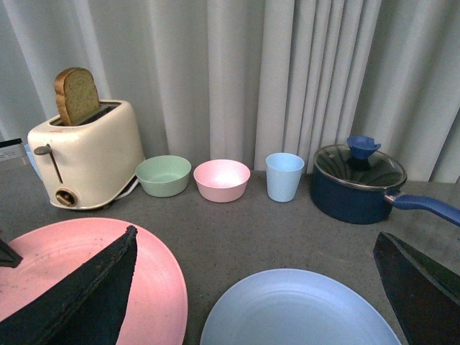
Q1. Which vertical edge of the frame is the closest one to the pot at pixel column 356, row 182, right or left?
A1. right

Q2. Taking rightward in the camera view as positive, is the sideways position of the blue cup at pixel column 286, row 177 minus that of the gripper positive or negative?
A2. positive

